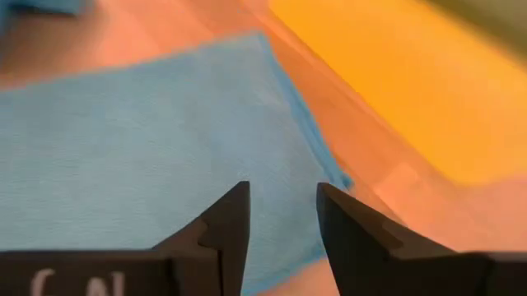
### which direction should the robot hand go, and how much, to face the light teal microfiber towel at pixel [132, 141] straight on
93 millimetres to the left; 0 millimetres up

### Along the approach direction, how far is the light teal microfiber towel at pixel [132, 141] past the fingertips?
around 65 millimetres

